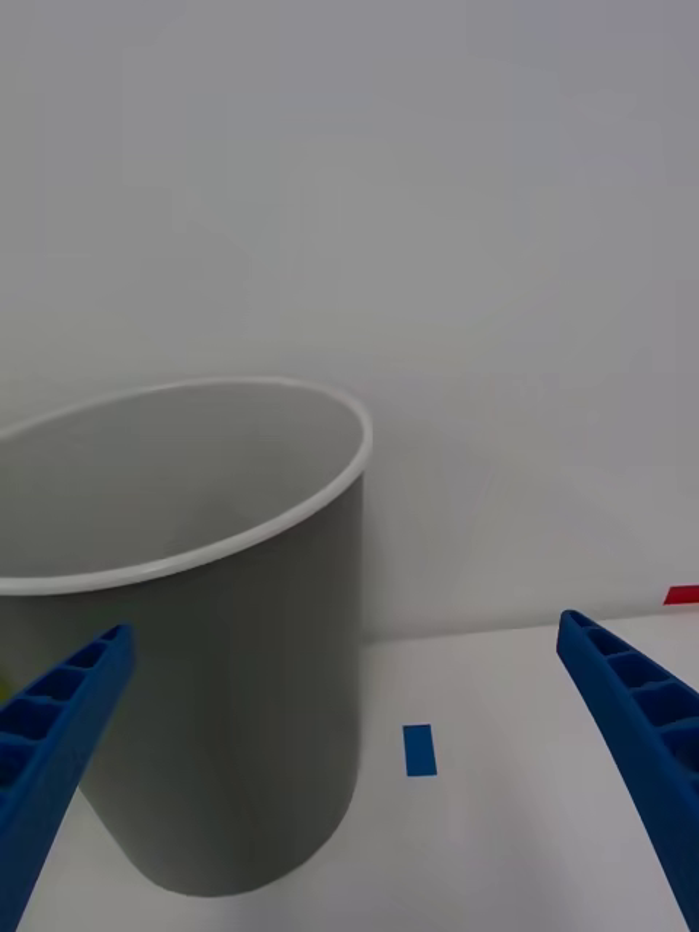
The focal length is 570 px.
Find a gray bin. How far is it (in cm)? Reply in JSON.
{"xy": [190, 657], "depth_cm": 20.9}
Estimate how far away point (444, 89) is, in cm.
29.8
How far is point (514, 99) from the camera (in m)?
0.301
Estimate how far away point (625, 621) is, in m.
0.458
